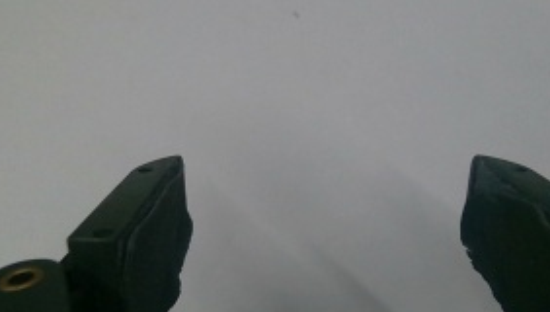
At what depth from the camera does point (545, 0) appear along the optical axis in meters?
0.222

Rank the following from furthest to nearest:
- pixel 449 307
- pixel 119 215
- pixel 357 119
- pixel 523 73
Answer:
pixel 523 73 > pixel 357 119 > pixel 449 307 > pixel 119 215

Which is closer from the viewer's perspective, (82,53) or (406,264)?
(406,264)

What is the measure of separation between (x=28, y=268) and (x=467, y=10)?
0.220 metres

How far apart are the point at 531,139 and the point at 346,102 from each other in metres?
0.076

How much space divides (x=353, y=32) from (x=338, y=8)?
1.8 centimetres

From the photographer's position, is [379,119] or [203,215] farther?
[379,119]

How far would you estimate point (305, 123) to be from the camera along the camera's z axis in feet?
0.543

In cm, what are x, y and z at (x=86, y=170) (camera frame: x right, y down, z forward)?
(-6.5, 0.5, 14.8)

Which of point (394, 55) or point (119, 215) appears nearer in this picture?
point (119, 215)

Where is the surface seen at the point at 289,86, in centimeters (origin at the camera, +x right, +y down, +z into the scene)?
(0.6, -2.9, 17.6)

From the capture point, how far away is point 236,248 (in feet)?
0.445

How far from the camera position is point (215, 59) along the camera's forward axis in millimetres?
182

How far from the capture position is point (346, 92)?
176mm

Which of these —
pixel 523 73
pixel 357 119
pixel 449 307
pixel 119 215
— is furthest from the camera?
pixel 523 73

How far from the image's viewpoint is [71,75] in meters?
0.172

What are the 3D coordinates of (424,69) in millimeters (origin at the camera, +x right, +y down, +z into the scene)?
(67, -39, 187)

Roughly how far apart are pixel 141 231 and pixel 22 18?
0.540 ft

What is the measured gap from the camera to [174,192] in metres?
0.088

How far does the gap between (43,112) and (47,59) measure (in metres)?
0.029

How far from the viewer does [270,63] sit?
18.3 centimetres

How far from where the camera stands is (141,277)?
0.072 meters

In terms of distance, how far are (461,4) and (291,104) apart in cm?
11.5
